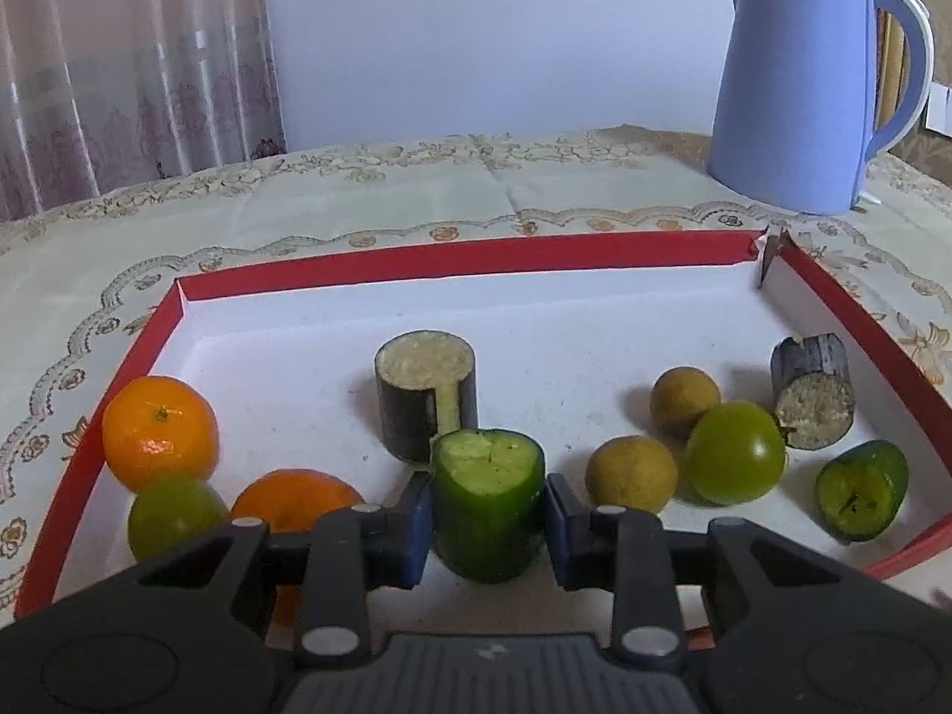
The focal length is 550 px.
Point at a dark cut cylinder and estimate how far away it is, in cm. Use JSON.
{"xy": [426, 395], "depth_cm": 16.9}
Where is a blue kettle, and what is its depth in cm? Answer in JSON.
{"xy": [797, 134], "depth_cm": 38.3}
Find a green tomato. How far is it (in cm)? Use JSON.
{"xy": [735, 451], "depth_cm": 15.9}
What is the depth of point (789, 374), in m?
0.185
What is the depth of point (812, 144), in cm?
38.2
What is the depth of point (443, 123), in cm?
107.3
